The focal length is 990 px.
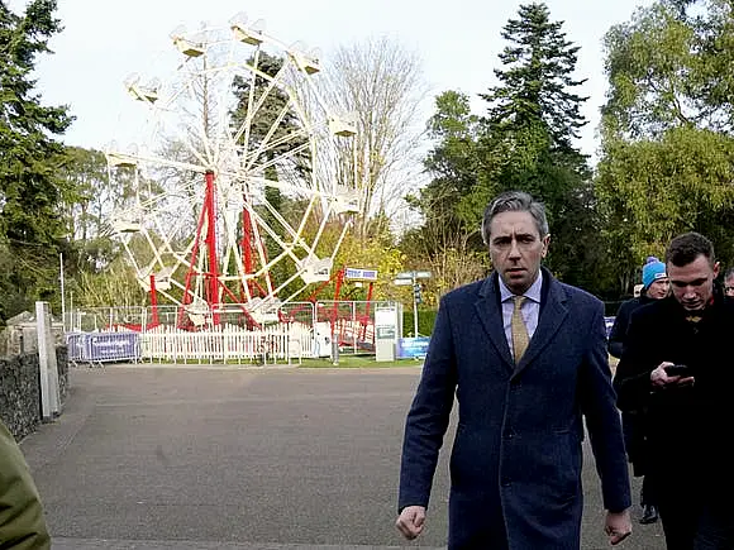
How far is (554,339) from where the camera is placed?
3.44 meters

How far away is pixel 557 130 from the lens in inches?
2265

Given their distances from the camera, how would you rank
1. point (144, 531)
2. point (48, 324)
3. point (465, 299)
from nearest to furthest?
1. point (465, 299)
2. point (144, 531)
3. point (48, 324)

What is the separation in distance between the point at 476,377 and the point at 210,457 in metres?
8.14

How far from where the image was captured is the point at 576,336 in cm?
347

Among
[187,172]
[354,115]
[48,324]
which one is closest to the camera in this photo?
[48,324]

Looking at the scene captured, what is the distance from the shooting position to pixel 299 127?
154 ft

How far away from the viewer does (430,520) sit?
7733mm

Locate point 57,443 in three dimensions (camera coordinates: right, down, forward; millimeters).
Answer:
(-3914, 2129, 12518)

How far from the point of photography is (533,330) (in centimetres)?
349

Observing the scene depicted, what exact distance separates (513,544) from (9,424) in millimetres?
10052

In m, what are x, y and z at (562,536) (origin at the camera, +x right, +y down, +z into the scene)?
(0.67, 0.89, 3.37)

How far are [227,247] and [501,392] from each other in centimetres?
3718

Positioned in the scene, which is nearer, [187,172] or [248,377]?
[248,377]

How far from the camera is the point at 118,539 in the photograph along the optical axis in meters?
7.18

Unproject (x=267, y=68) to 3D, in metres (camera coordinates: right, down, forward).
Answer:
(-4.92, -10.21, 48.95)

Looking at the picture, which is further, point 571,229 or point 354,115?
point 571,229

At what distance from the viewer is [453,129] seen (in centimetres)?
5711

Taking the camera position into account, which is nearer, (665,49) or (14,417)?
(14,417)

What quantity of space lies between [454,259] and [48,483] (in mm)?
38143

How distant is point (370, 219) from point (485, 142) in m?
12.6

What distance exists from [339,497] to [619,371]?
4.46 meters

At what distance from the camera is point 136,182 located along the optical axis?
36.3m
